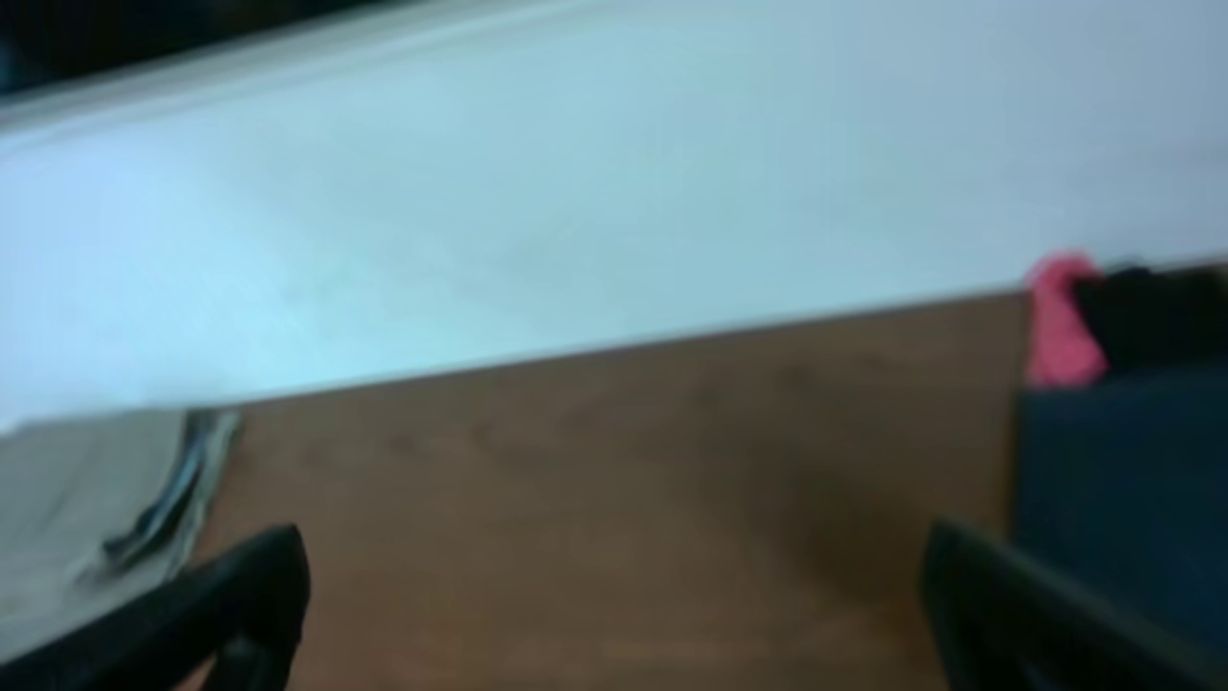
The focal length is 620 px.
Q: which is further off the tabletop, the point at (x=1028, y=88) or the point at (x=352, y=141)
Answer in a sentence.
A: It's the point at (x=352, y=141).
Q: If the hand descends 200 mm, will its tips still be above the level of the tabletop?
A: Yep.
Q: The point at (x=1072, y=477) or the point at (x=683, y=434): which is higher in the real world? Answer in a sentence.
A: The point at (x=1072, y=477) is higher.
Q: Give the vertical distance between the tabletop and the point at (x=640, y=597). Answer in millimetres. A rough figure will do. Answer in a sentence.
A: Its height is 0 mm.
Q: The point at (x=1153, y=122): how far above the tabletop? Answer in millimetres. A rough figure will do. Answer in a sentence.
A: Its height is 174 mm.
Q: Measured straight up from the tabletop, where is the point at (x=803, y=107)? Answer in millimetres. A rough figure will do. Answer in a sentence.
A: It's 247 mm up.
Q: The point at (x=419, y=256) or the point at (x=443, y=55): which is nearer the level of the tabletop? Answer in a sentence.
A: The point at (x=419, y=256) is lower.
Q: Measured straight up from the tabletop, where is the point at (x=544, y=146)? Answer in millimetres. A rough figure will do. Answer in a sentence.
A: Its height is 261 mm.
